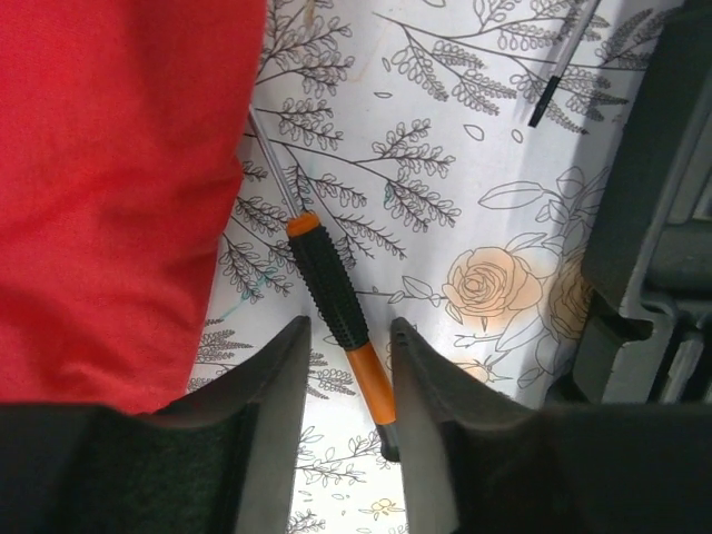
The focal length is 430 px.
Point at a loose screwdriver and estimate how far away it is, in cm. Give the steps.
Location: (328, 278)
Endpoints: (309, 290), (347, 272)
Size in the image = √((347 − 309)² + (290 − 272)²) = 42 px
True size ≈ 1.3 cm
Depth = focal length × true size ÷ size in the image = 430 × 1.3 ÷ 42 = 13.3 cm
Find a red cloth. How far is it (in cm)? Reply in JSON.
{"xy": [111, 167], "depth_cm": 10.7}
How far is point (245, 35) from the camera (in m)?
0.101
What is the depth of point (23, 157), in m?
0.102
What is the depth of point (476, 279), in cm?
14.5
